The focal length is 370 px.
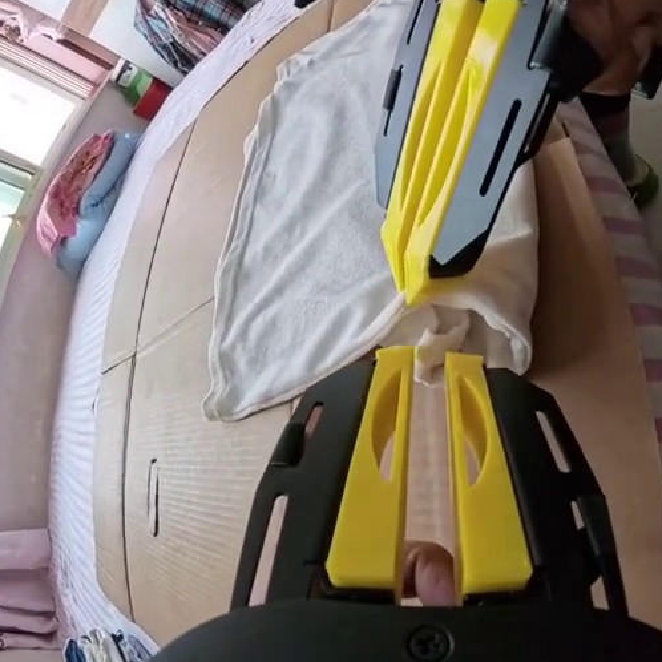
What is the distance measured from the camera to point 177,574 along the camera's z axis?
0.627 meters

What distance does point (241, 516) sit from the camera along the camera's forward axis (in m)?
0.516

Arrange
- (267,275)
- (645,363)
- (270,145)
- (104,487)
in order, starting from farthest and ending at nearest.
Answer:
1. (104,487)
2. (270,145)
3. (267,275)
4. (645,363)

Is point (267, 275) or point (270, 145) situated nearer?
point (267, 275)

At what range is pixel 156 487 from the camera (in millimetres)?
758

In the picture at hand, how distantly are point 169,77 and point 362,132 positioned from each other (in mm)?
3925

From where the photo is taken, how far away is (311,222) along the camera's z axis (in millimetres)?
562

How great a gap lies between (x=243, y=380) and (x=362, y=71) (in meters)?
0.598

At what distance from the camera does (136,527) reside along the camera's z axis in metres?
0.819

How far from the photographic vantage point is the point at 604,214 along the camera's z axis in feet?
0.945

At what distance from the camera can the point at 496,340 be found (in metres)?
0.280

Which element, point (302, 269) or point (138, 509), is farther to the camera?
point (138, 509)

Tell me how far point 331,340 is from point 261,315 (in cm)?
16.7

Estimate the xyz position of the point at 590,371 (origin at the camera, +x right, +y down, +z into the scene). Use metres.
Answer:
(0.213, 0.032, 0.255)

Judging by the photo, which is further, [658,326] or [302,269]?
[302,269]

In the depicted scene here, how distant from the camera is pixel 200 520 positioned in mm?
598

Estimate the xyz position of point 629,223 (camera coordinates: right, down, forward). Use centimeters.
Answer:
(31.2, -12.3, 30.5)

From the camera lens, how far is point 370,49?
0.629m

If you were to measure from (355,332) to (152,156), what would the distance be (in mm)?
2149

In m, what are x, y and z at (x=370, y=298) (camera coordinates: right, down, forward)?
(0.045, -0.038, 0.431)

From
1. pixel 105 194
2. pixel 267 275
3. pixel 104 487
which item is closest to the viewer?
pixel 267 275

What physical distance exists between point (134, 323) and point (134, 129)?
3.602 m

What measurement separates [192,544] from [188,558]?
0.038 m
